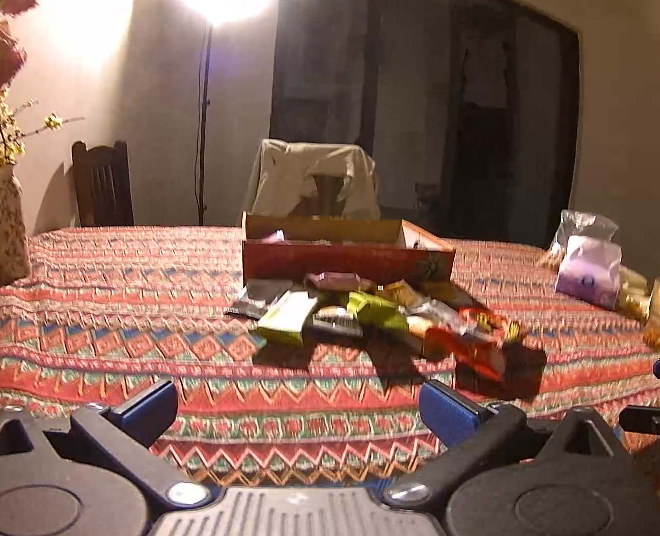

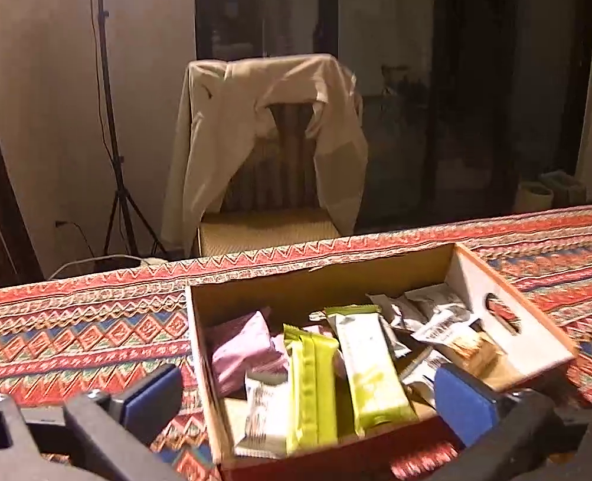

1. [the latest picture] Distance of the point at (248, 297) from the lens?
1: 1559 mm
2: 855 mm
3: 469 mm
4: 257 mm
3
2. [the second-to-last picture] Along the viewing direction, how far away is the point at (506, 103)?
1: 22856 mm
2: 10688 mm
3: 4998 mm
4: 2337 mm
4
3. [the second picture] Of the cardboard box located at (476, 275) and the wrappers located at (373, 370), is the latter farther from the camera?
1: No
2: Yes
1
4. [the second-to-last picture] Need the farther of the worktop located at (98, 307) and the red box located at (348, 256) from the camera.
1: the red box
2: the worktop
1
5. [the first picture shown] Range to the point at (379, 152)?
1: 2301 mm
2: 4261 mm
1
